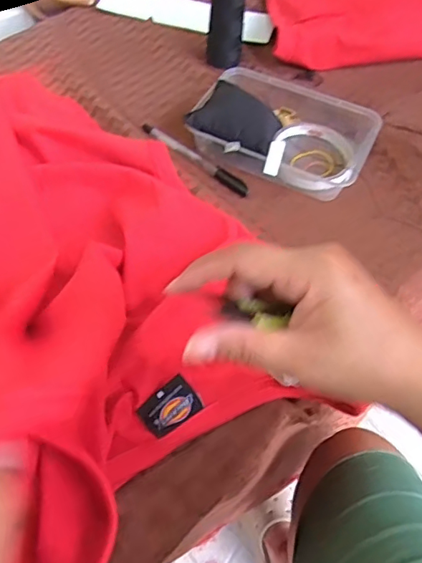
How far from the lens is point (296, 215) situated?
1.579 ft

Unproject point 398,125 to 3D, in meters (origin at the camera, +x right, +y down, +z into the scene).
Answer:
(0.212, -0.176, 0.576)

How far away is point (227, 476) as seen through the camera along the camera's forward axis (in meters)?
0.34

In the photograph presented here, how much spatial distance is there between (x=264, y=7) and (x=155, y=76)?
0.20 metres

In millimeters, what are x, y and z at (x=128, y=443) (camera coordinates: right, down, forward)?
(-53, 103, 329)

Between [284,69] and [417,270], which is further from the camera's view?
[284,69]

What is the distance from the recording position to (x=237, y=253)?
0.26m

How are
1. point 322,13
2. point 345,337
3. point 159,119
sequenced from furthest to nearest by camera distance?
point 322,13 > point 159,119 > point 345,337

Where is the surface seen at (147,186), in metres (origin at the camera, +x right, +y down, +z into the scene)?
(-0.057, -0.085, 0.450)

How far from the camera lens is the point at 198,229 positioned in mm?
415

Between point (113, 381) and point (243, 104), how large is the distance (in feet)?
1.00

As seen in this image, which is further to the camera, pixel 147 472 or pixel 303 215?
pixel 303 215

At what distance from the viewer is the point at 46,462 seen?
301 millimetres

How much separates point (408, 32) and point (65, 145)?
0.43 meters

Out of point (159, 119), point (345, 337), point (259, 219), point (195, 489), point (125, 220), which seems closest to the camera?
point (345, 337)

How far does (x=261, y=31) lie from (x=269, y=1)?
5.1 cm

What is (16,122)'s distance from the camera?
48.0cm

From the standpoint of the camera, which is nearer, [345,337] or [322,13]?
[345,337]

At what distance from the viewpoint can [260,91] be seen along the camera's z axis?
0.58 metres

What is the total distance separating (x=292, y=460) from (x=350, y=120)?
466mm

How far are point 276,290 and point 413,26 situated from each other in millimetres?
528

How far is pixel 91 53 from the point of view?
1.949 feet

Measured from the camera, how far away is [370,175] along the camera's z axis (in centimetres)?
52.3
